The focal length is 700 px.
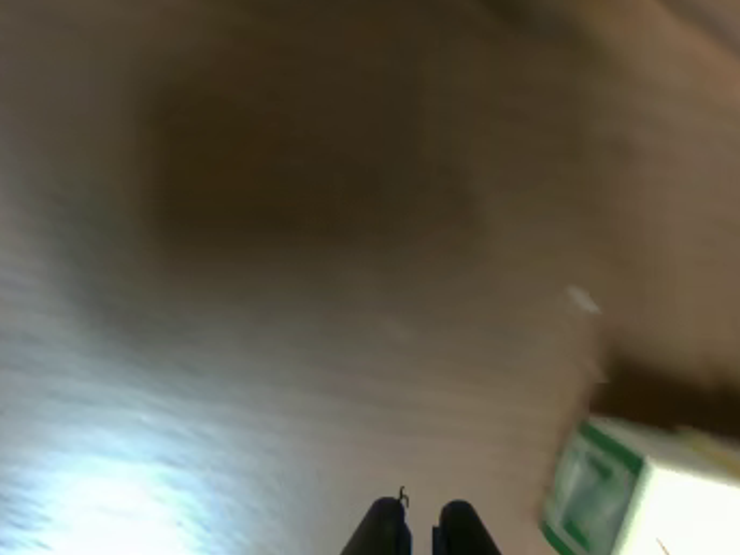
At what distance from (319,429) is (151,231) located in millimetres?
52

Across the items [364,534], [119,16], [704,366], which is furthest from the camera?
[704,366]

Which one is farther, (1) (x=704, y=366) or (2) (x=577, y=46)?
(1) (x=704, y=366)

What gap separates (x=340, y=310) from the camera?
0.144 m

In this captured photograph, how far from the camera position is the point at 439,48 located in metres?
0.140

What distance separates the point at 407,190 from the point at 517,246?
0.091ft

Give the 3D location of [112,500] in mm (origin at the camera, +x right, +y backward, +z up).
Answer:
(-50, -139, -43)

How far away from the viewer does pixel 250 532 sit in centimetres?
14.7

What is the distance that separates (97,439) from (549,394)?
0.096 metres

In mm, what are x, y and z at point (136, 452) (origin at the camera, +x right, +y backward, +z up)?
(-45, -139, -34)

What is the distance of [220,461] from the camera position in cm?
14.3

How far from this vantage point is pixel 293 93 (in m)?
0.135

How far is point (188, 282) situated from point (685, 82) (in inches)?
4.58

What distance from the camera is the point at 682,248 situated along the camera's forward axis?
161mm

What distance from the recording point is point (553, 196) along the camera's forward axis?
0.494 ft

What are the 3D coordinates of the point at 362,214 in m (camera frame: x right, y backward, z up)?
(-0.001, -0.141, 0.013)

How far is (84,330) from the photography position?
13.3 centimetres

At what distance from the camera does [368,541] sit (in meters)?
0.079

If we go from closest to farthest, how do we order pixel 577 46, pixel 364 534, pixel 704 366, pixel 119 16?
1. pixel 364 534
2. pixel 119 16
3. pixel 577 46
4. pixel 704 366

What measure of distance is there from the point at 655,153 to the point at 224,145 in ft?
0.310

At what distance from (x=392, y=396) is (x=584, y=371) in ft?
0.152

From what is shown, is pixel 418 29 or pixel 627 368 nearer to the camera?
pixel 418 29

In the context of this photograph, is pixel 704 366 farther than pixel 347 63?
Yes
